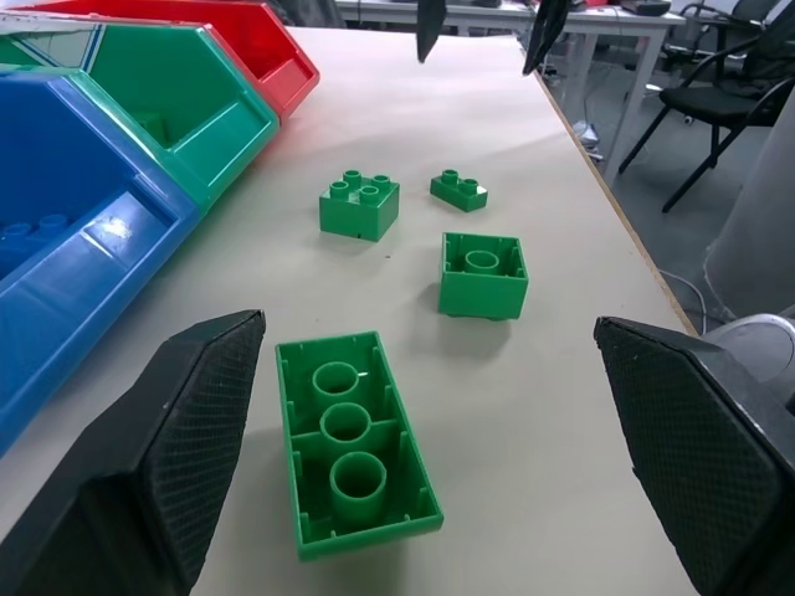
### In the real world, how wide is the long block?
2.8 cm

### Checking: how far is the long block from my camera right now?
11.0 cm

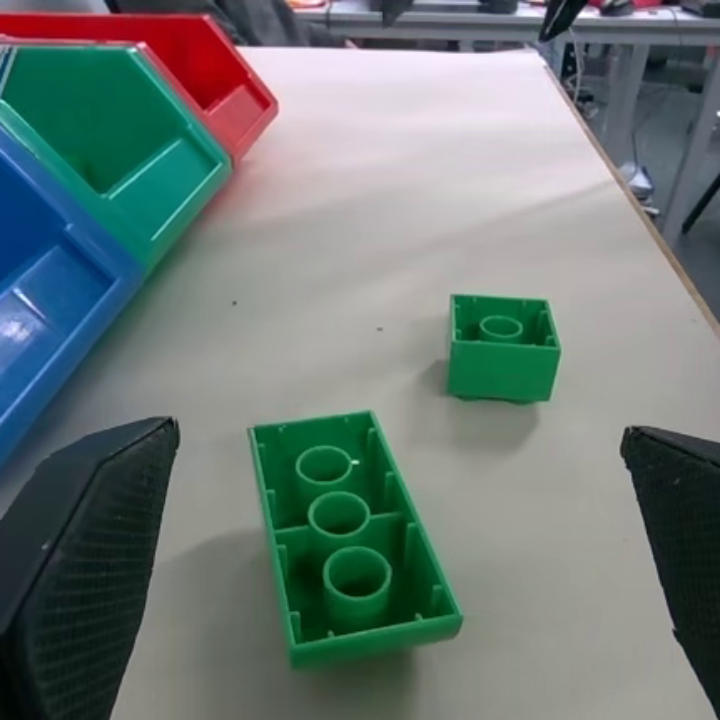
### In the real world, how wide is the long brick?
2.9 cm

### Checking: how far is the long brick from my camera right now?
12.6 cm

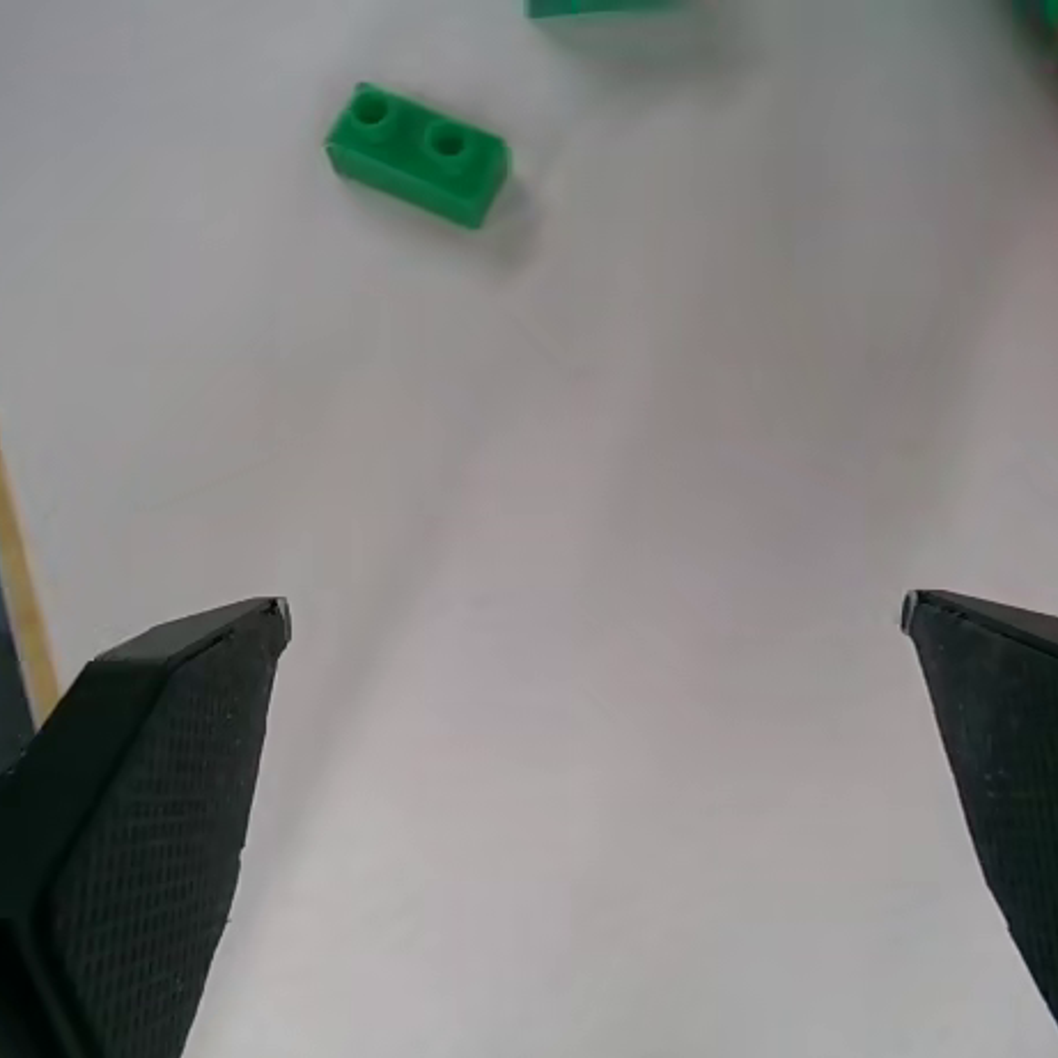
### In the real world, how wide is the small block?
1.8 cm

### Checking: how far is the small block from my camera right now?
17.6 cm

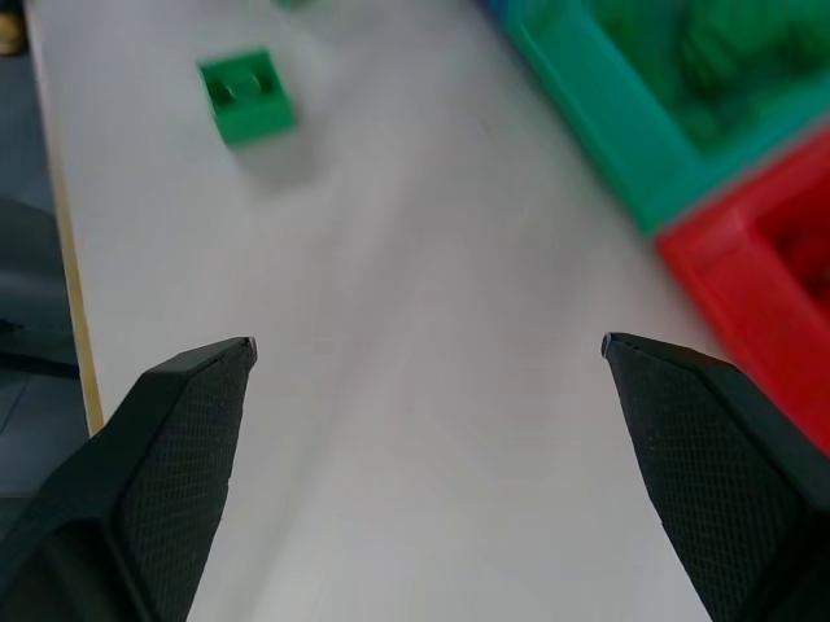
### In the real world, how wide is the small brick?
3.2 cm

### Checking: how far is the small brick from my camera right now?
22.6 cm

